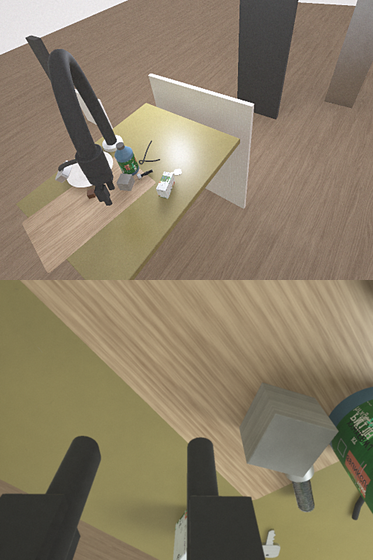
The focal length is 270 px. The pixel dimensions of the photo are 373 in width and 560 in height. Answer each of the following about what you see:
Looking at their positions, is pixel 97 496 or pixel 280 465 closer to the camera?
pixel 280 465

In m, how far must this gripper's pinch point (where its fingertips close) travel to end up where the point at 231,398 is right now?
0.099

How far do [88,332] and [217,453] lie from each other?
0.147m

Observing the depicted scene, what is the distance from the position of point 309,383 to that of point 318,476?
0.105m

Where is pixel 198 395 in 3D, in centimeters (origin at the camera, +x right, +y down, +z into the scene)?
(1.0, -2.0, 21.9)

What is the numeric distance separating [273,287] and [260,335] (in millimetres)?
30

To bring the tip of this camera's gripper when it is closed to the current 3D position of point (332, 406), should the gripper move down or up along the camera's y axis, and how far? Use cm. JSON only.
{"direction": "up", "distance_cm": 2.8}

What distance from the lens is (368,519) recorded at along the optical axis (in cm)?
29.9

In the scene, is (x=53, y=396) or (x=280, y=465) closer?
(x=280, y=465)

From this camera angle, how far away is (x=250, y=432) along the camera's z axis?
0.676 feet

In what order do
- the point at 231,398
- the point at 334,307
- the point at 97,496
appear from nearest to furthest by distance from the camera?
the point at 334,307 → the point at 231,398 → the point at 97,496

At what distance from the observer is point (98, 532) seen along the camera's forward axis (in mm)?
1506

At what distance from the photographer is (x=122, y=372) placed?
0.690 ft

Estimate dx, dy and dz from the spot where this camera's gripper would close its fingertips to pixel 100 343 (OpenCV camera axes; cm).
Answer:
(-3.9, -7.2, 5.1)

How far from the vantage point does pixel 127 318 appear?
188mm

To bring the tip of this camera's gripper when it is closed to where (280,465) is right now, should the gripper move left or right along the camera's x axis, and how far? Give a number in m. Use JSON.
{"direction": "right", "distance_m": 0.091}

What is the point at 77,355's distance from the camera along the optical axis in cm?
20.4

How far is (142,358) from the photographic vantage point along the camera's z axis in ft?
0.667

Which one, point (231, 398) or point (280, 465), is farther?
point (231, 398)

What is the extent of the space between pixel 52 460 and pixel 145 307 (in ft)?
0.568

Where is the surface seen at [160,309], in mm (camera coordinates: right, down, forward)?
(-18, -74, 183)

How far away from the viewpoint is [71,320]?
0.190 m

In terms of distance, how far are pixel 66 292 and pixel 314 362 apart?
0.178 meters

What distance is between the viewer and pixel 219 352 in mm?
199

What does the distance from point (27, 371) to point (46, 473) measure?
0.366 feet

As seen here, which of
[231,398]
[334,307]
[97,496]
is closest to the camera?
[334,307]

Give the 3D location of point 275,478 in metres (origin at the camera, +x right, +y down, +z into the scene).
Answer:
(0.087, 0.057, 0.268)
